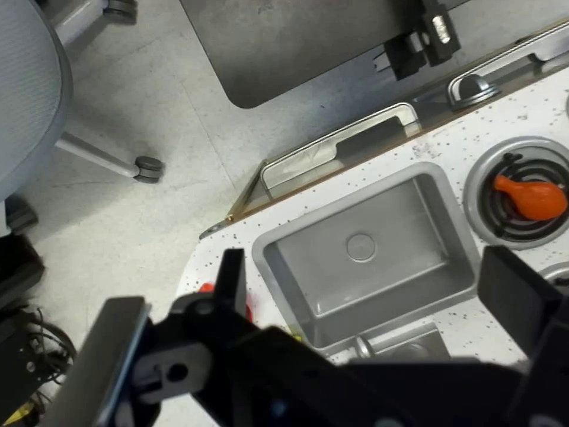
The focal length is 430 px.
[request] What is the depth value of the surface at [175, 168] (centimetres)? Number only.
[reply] 109
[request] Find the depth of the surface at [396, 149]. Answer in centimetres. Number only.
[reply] 49
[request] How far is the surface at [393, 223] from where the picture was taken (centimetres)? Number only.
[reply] 59
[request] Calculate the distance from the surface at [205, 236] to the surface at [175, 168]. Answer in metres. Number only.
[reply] 0.59
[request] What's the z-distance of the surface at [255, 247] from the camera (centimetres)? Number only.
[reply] 54
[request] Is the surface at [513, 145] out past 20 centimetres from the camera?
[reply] Yes
